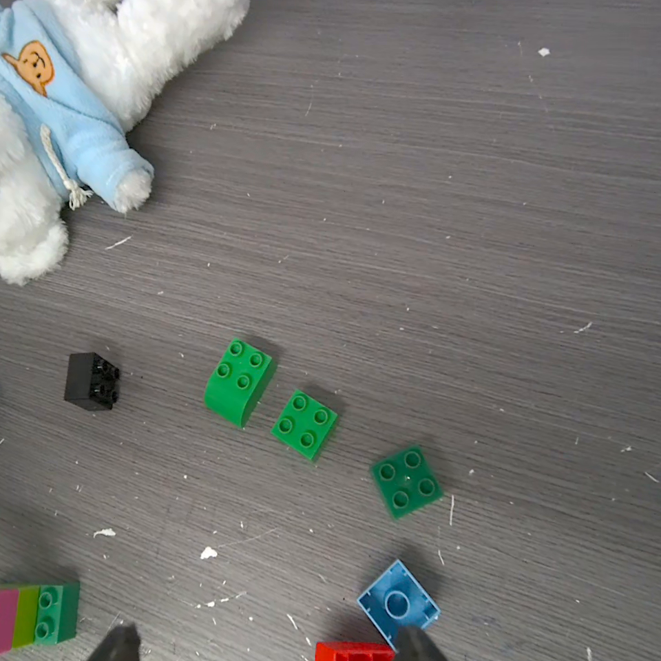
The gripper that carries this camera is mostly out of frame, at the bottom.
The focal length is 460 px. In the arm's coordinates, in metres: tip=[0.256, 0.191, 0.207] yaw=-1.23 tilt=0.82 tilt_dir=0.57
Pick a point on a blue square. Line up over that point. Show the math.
Blue square: at (397, 602)
Going straight down, the gripper lands at: (352, 587)
Offset right in the image ≈ 0.026 m
Offset up in the image ≈ -0.006 m
Image right, in the arm's axes = (cos(yaw), sin(yaw)) = (cos(-1.23), sin(-1.23)) = (0.334, -0.942)
Image up, in the arm's axes = (-sin(yaw), cos(yaw)) = (0.942, 0.334)
Move = offset right · image right + offset up · image up = 0.026 · (0.334, -0.942) + (-0.006) · (0.942, 0.334) = (0.003, -0.026) m
Target = tip + move = (0.256, 0.191) + (0.003, -0.026) = (0.259, 0.165) m
Distance to move = √(0.003² + (-0.026)²) = 0.026 m
Lined up before the move (within 0.02 m)? 0.026 ≥ 0.02, so no
